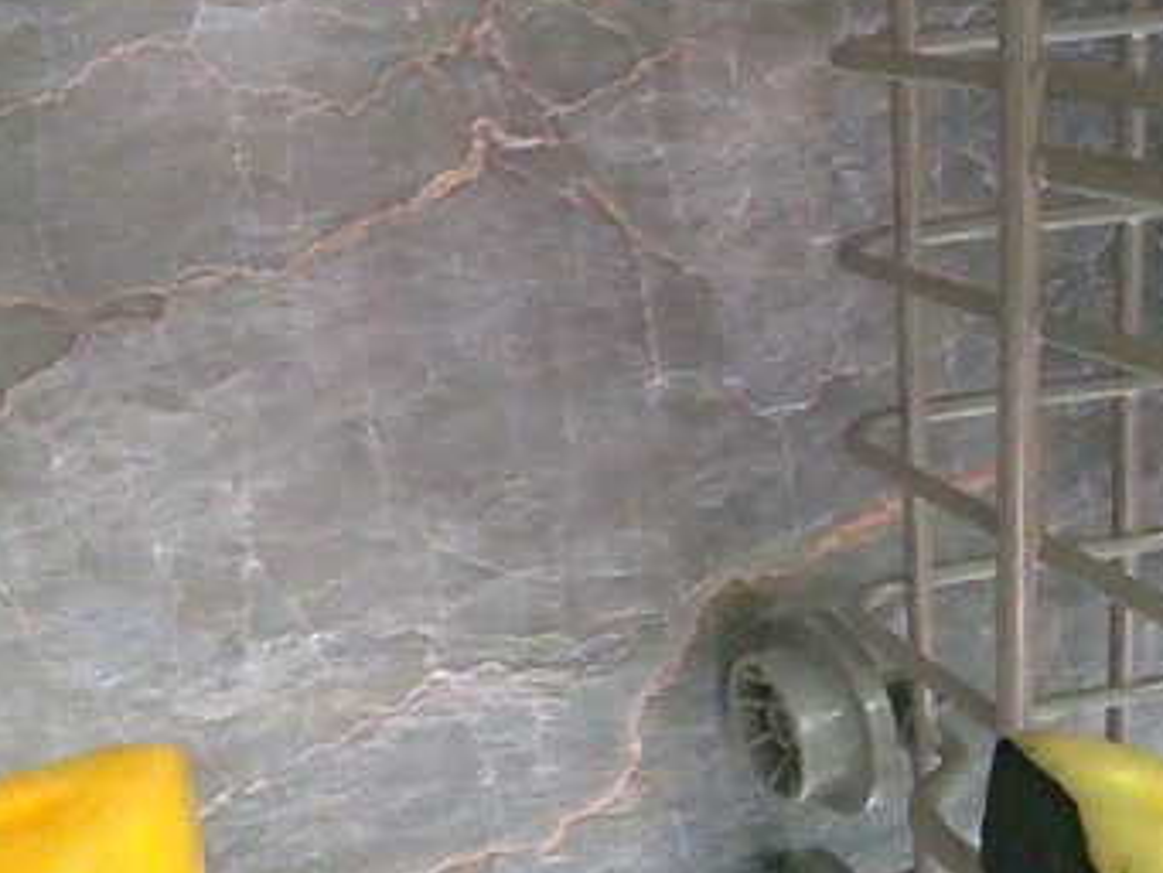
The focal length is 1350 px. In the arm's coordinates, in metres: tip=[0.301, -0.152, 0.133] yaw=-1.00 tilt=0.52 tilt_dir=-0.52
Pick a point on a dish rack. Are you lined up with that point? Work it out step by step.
Dish rack: at (847, 697)
Where the gripper would land: (222, 392)
Offset right in the image ≈ 0.093 m
Offset up in the image ≈ -0.059 m
Image right, in the arm's axes = (cos(yaw), sin(yaw)) = (cos(-1.00), sin(-1.00)) = (0.540, -0.841)
Image up, in the arm's axes = (-sin(yaw), cos(yaw)) = (0.841, 0.540)
Move = offset right × image right + offset up × image up = 0.093 × (0.540, -0.841) + (-0.059) × (0.841, 0.540) = (0.001, -0.110) m
New position = tip + move = (0.301, -0.152) + (0.001, -0.110) = (0.302, -0.262) m
Length of the move = √(0.001² + (-0.110)²) = 0.110 m
Lined up (within 0.02 m)? 0.110 ≥ 0.02, so no
